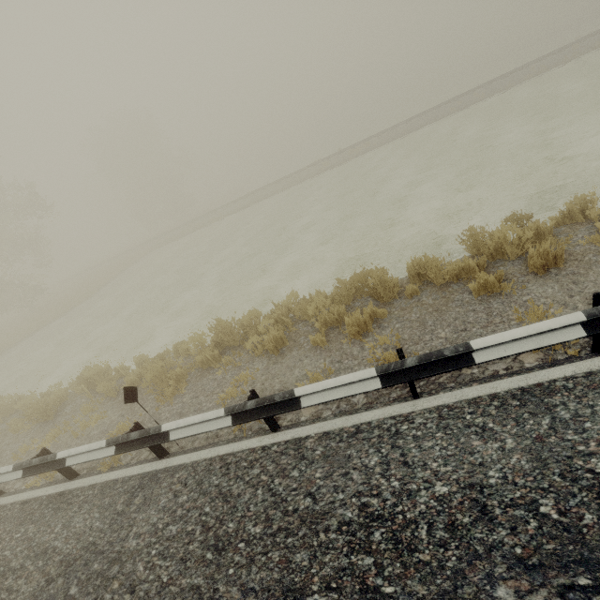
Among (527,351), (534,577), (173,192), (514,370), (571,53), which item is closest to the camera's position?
(534,577)

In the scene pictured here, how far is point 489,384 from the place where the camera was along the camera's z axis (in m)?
3.47

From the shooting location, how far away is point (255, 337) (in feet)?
20.8

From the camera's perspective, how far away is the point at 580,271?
4.57m

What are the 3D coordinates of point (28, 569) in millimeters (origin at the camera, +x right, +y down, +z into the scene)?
(-3530, 3506, 3902)

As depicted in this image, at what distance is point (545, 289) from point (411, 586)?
436cm

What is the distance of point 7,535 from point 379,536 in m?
5.80

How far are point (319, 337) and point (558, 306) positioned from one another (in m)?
3.60

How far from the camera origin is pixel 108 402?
7.39 m

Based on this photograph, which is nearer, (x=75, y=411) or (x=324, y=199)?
(x=75, y=411)

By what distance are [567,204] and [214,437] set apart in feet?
25.4

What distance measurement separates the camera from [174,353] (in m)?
8.32

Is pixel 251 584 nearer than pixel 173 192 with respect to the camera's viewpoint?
Yes

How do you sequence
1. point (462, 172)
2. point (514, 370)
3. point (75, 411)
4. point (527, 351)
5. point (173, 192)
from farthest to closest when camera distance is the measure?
1. point (173, 192)
2. point (462, 172)
3. point (75, 411)
4. point (514, 370)
5. point (527, 351)

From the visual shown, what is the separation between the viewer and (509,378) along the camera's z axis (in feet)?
11.3

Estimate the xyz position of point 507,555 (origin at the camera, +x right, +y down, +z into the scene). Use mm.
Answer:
(1526, 1878, 2205)

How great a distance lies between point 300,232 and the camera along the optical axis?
625 inches

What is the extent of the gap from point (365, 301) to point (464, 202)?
253 inches

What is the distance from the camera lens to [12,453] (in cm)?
698

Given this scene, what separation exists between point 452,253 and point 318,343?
4362mm

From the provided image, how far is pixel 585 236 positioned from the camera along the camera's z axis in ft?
16.9

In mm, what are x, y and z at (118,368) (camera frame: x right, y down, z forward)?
(-4852, 1843, 8023)

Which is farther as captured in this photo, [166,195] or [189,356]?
[166,195]
